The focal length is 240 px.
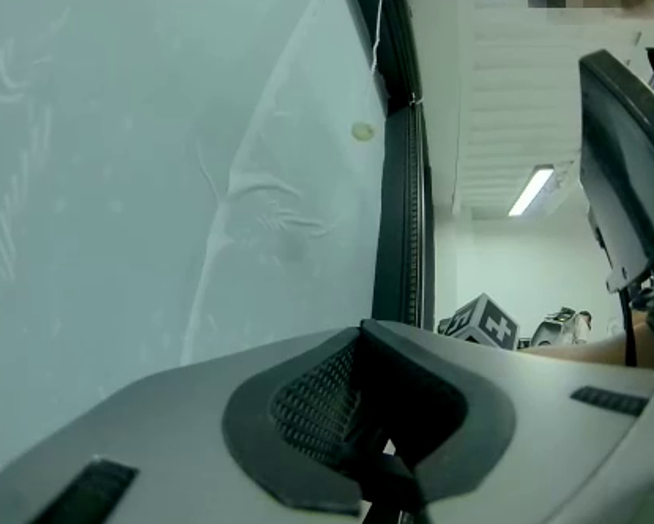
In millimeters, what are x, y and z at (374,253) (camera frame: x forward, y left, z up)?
(470, -94, 16)

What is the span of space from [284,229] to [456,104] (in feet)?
6.264

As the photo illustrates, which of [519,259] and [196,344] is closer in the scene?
[196,344]

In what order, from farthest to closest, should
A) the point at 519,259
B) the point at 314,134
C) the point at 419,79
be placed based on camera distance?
the point at 519,259 → the point at 419,79 → the point at 314,134

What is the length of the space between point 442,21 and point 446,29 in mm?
61

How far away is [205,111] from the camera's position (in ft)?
0.392

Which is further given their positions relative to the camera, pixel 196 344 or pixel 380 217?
pixel 380 217

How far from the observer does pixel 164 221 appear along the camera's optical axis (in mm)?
112

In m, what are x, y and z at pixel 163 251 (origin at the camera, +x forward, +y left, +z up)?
(0.113, 0.084, 0.002)

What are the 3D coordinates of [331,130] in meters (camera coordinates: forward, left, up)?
(0.274, -0.003, 0.168)

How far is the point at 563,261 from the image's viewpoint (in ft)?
7.880

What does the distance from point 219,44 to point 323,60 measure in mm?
180

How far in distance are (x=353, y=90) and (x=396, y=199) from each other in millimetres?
253

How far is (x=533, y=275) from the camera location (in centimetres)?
252.8

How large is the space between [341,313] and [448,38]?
5.404ft

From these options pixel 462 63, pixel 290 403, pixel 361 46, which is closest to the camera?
pixel 290 403

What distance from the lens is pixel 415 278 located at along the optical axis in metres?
0.455

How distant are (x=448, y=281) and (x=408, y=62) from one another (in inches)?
110.88

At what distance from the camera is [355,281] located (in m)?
0.377

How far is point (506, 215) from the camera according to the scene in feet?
8.880

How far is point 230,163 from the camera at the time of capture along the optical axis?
0.145 m

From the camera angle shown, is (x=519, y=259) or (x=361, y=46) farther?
(x=519, y=259)

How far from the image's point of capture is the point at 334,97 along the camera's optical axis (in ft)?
0.894
